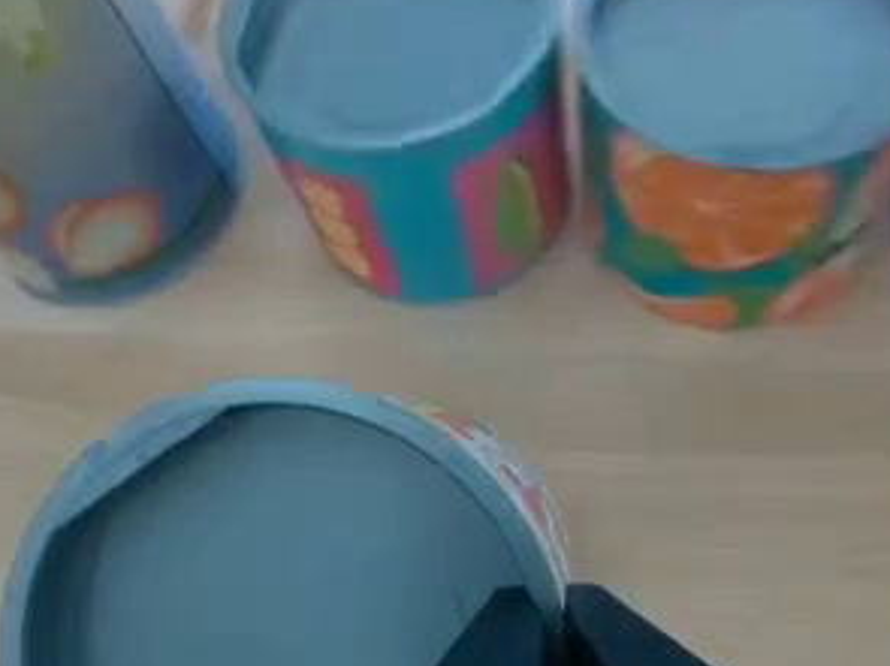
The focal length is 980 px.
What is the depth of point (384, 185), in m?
0.177
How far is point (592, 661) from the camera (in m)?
0.087
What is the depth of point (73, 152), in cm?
18.5
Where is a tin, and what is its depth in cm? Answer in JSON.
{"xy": [393, 1], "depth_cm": 18.5}
